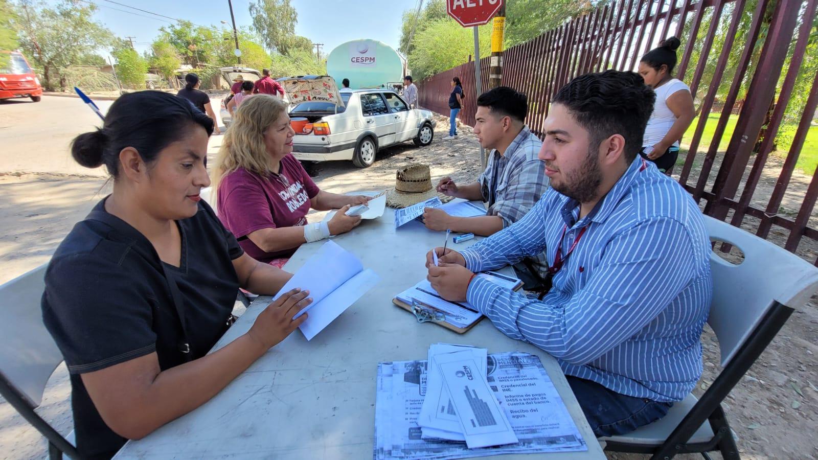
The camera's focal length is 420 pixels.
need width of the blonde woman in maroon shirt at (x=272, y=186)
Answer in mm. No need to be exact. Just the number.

374

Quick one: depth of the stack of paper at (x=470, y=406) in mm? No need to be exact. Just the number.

799

